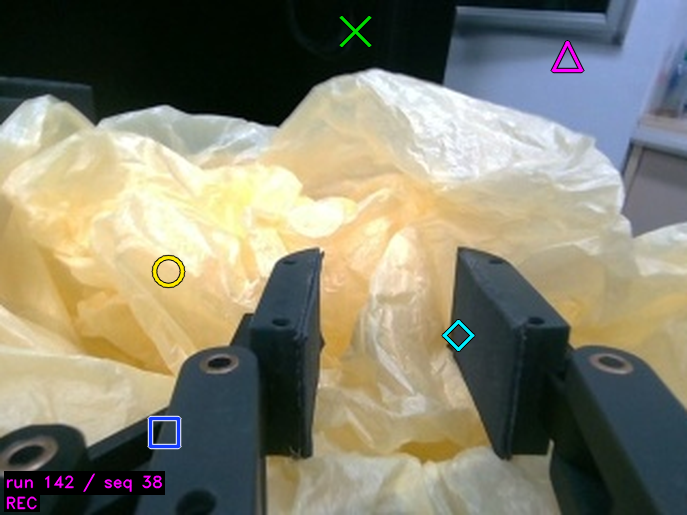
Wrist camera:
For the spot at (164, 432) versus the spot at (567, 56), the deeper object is the spot at (567, 56).
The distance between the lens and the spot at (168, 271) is 125 millimeters.
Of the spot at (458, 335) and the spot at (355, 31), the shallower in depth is the spot at (458, 335).
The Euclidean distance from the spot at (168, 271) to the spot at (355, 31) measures 1593 millimeters.
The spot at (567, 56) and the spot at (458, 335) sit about 1531 millimeters from each other.
